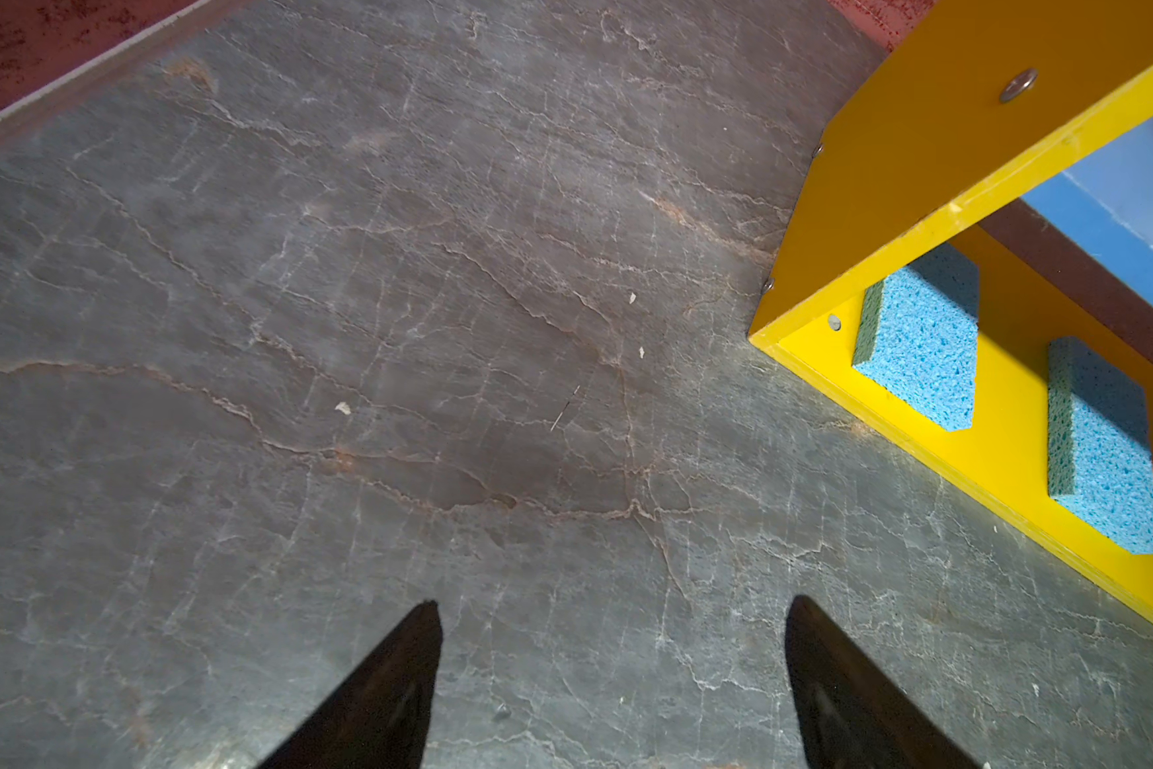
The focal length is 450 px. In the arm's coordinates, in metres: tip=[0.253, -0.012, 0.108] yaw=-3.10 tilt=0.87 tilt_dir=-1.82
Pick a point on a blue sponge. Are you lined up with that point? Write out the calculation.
Blue sponge: at (1101, 475)
Going straight down, the gripper lands at: (530, 588)
Error right in the image: about 0.352 m
Error up in the image: about 0.052 m
Image right, in the arm's axes = (cos(yaw), sin(yaw)) = (cos(-3.10), sin(-3.10)) = (-0.999, -0.042)
Image up, in the arm's axes = (-sin(yaw), cos(yaw)) = (0.042, -0.999)
Move = error right * image right + error up * image up = 0.352 * (-0.999, -0.042) + 0.052 * (0.042, -0.999) = (-0.349, -0.067) m
Goal = tip + move = (0.253, -0.012) + (-0.349, -0.067) = (-0.096, -0.079) m
Length of the move = sqrt((-0.349)^2 + (-0.067)^2) = 0.355 m
Lined up (within 0.02 m)? 0.355 >= 0.02, so no
